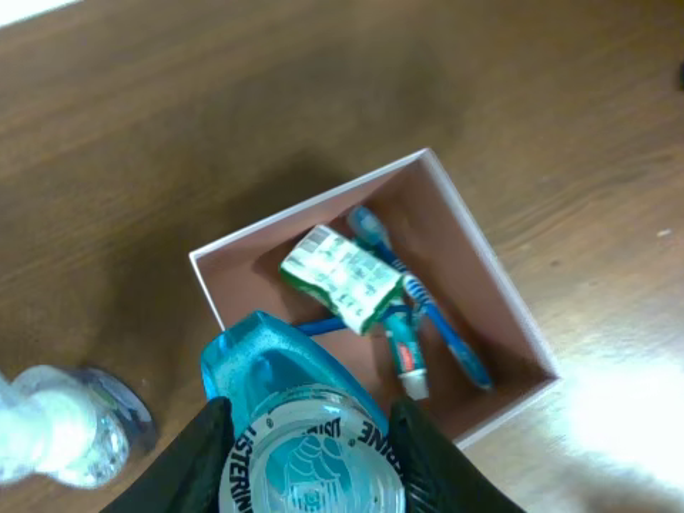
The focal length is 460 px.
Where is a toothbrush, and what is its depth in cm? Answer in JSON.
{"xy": [465, 356], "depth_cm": 37.6}
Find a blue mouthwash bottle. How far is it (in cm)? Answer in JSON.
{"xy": [309, 462], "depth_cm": 7.9}
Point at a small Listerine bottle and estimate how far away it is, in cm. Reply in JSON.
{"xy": [56, 425], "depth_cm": 22.4}
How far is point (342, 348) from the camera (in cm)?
39.4
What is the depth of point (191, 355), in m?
0.381
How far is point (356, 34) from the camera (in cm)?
47.9
